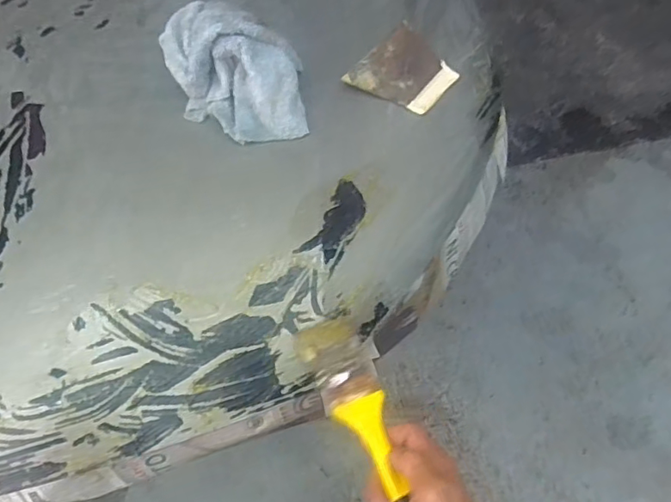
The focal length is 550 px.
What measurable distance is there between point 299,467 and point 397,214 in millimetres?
916

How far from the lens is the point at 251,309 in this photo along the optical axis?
0.521 m

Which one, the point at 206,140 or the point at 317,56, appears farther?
the point at 317,56

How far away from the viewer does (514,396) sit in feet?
4.611

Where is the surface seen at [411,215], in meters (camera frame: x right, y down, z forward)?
(0.081, -0.038, 0.588)

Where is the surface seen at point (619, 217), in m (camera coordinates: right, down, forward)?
(0.882, -0.103, 1.723)

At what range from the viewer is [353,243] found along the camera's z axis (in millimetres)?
561

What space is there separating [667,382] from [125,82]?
148.2 centimetres

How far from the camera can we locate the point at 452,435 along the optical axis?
139.2 centimetres

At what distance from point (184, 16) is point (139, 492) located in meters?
1.131

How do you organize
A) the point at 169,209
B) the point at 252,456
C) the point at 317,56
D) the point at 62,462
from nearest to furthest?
the point at 62,462
the point at 169,209
the point at 317,56
the point at 252,456

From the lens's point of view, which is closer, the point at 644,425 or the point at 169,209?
the point at 169,209

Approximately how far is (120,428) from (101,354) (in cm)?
6.8

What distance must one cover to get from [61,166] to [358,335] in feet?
1.186

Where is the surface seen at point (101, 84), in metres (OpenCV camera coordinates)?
(-0.276, -0.197, 0.651)

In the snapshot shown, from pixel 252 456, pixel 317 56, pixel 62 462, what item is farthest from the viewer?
pixel 252 456

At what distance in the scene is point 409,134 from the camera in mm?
634

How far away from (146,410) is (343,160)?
0.318 m

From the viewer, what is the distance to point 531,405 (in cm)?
139.1

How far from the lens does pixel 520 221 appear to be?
1712 millimetres

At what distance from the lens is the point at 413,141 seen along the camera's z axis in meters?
0.629

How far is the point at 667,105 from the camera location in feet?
6.574

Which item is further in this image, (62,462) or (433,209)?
(433,209)
